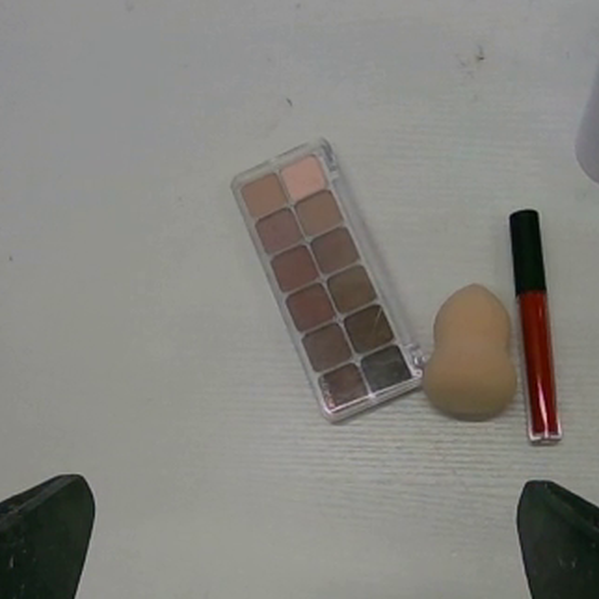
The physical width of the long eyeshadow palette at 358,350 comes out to 0.051 meters.
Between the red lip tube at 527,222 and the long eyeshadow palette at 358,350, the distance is 0.094 meters.
